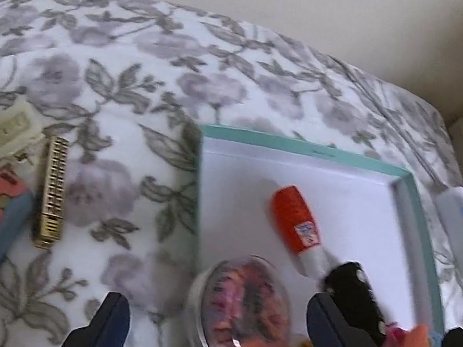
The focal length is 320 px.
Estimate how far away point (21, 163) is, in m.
0.207
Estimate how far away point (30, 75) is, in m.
0.252
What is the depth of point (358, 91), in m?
0.382
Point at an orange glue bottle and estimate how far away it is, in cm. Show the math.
Position in the image: (293, 218)
Edge pixels: (280, 189), (320, 279)
Span in the image = √((320 - 280)² + (279 - 189)²) = 98 px
Physical span ≈ 7.7 cm
Distance from the camera = focal length · physical span / span in the image = 320 · 7.7 / 98 = 25.1 cm
